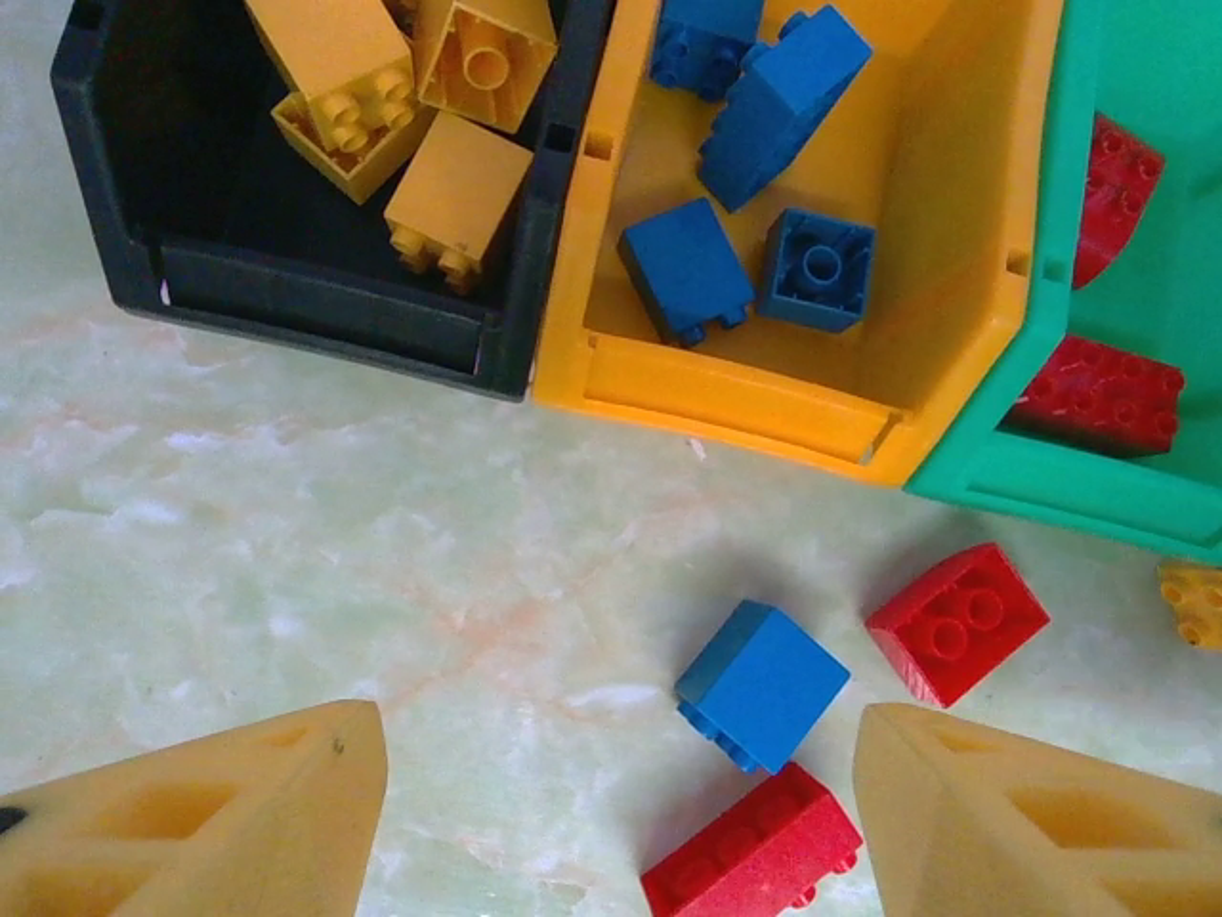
Q: If the red lego at pixel [969, 612] were shoved straight away from the blue lego at pixel [760, 682], which way would it slide in the camera's view, left or right?
A: right
Q: To carry something from the red lego at pixel [969, 612] over to the blue lego at pixel [760, 682], which direction in the camera image does the arm travel, right or left?
A: left
Q: A person stands in front of the camera, facing it. Which of their hands, left or right, is nearer to the orange-yellow bin at pixel [927, 151]?
A: left
Q: Would turning the camera right swing it away from or toward the orange-yellow bin at pixel [927, 151]?
A: toward
